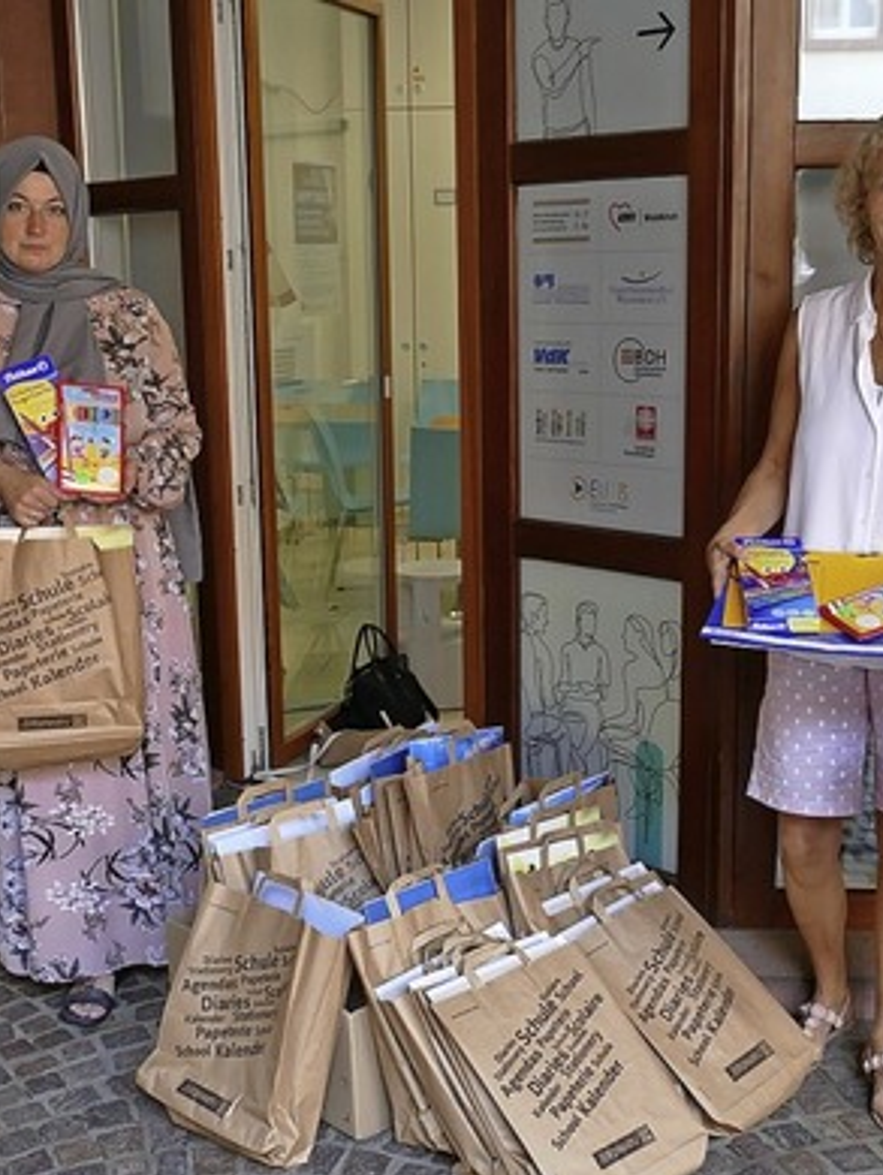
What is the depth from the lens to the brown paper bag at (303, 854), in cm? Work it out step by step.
Opposite edges: (207, 874), (372, 874)
True span parallel to the image plane ≈ 29.3 cm
Apparent span = 372 − 207 = 165 px
Focal length ≈ 1590 px
Distance from the camera = focal length × true span / apparent span = 1590 × 29.3 / 165 = 282.3 cm
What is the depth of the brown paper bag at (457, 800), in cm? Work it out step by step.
Opposite edges: (457, 736), (457, 863)
True span parallel to the image plane ≈ 23.5 cm
Apparent span = 863 − 736 = 127 px
Distance from the camera = focal length × true span / apparent span = 1590 × 23.5 / 127 = 294.2 cm
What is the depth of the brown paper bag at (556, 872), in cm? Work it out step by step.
Opposite edges: (503, 891), (628, 852)
True span parallel to the image plane ≈ 22.9 cm
Apparent span = √((628 − 503)² + (891 − 852)²) = 131 px
Distance from the camera = focal length × true span / apparent span = 1590 × 22.9 / 131 = 277.9 cm
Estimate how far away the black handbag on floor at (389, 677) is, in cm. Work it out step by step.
Opposite edges: (327, 717), (439, 717)
True span parallel to the image plane ≈ 25.5 cm
Apparent span = 439 − 327 = 112 px
Distance from the camera = focal length × true span / apparent span = 1590 × 25.5 / 112 = 362.0 cm
